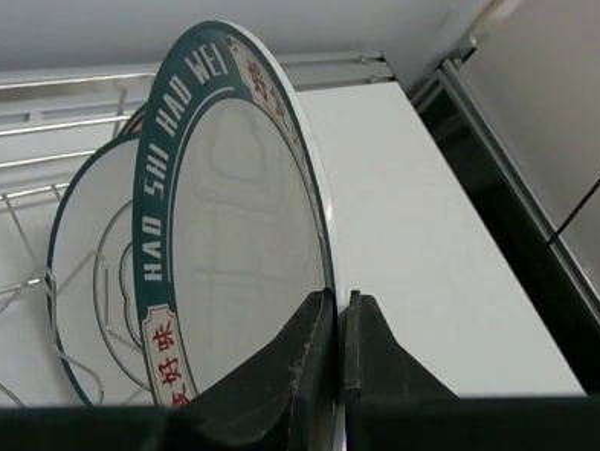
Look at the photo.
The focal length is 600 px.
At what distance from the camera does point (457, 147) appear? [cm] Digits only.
91.2
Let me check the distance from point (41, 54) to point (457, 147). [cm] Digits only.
60.1
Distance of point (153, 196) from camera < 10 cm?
no
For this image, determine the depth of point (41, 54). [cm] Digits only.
52.3
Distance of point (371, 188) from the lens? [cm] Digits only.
59.3
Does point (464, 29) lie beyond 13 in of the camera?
yes
